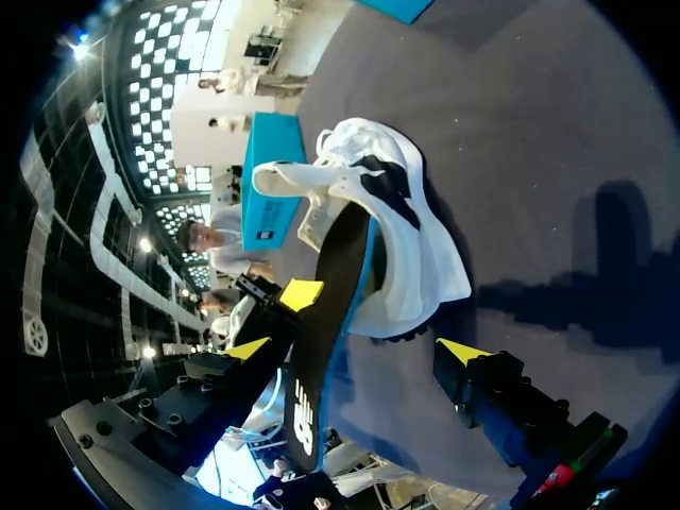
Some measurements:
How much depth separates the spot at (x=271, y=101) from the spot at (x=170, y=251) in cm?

Around 142.1 centimeters

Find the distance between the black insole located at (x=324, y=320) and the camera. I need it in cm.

Around 15.0 centimeters

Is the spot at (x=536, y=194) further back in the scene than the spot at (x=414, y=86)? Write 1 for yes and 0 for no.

0

